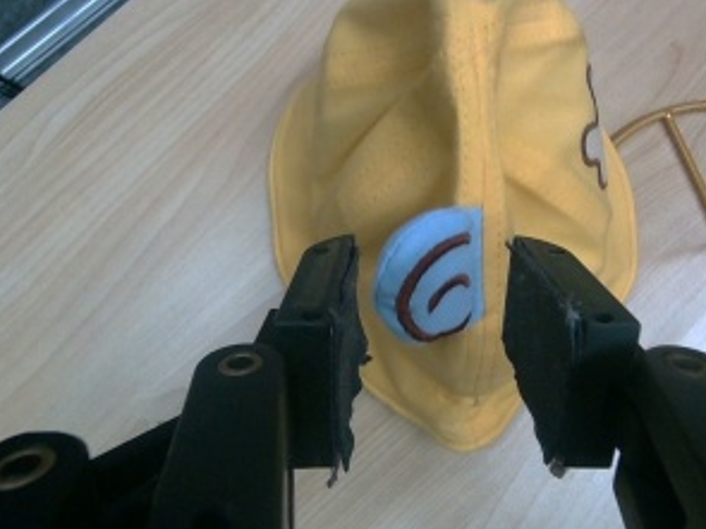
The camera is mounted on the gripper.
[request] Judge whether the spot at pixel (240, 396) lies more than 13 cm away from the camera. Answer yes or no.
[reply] no
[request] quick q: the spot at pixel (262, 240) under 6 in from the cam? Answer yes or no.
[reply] no
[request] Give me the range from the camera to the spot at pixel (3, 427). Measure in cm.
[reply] 28.4
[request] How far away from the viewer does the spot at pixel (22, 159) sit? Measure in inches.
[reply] 12.2
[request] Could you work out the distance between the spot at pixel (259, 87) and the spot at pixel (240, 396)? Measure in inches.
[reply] 10.5
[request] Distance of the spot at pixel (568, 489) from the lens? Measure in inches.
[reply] 9.7
